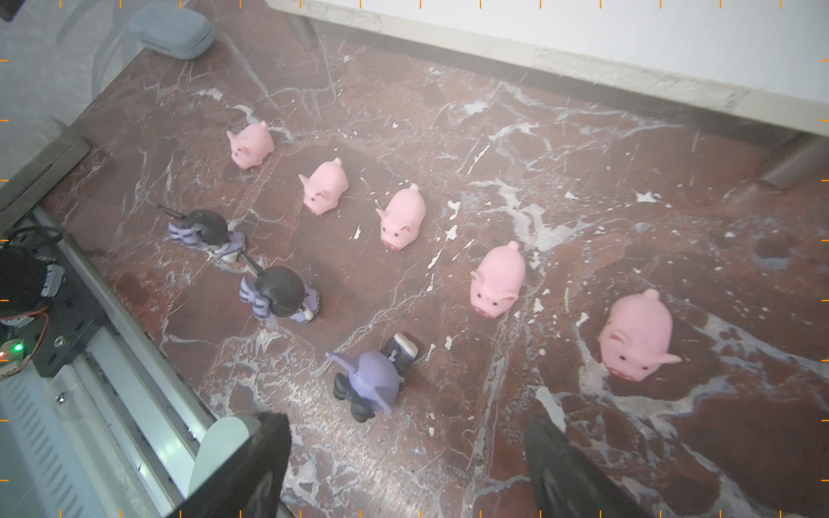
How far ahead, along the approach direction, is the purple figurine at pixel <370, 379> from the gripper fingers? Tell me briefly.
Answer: Looks like 6.9 centimetres.
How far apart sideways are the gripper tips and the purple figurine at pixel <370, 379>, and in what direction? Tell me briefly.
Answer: 1.8 centimetres left or so.
